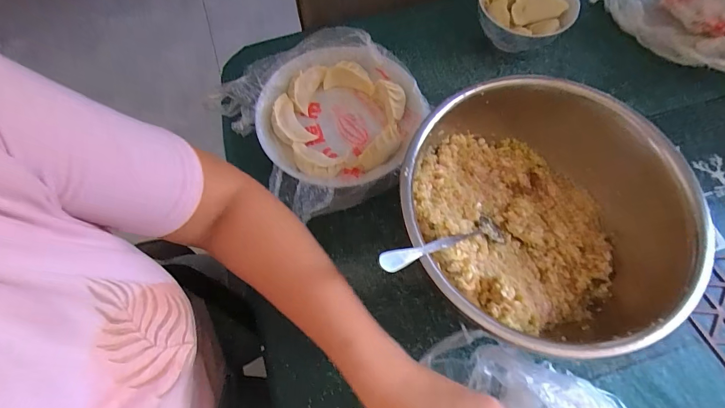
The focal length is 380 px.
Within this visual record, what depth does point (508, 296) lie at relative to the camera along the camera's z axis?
1.049 feet

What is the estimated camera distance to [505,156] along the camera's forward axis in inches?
17.36

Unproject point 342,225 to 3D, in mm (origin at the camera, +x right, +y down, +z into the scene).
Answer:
(-22, 24, 424)

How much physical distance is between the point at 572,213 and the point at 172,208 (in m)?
0.391

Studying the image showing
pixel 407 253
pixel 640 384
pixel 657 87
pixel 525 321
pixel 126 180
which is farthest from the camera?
pixel 657 87

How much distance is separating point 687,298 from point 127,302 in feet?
1.324

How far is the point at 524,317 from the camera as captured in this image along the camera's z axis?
321 millimetres

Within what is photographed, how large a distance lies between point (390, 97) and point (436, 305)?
9.65 inches

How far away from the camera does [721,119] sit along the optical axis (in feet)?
1.683

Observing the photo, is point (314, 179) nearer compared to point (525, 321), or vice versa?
point (525, 321)

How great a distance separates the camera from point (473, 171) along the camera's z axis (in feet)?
1.396

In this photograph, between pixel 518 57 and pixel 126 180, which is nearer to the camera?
pixel 126 180

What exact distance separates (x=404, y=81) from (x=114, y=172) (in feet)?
1.113

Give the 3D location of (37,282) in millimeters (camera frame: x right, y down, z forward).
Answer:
(-163, 39, 190)

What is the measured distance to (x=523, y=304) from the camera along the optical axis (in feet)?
1.064

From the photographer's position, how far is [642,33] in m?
0.541

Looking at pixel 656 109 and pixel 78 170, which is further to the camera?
pixel 656 109

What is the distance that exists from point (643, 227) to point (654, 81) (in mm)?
224

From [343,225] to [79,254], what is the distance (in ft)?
0.815

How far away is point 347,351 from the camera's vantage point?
27.4 cm

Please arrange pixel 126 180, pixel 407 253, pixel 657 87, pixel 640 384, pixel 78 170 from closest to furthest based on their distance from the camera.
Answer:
pixel 78 170, pixel 126 180, pixel 407 253, pixel 640 384, pixel 657 87

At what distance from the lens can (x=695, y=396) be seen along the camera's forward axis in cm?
36.6

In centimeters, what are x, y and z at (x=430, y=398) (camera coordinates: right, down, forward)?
(4.6, 13.2, 25.8)
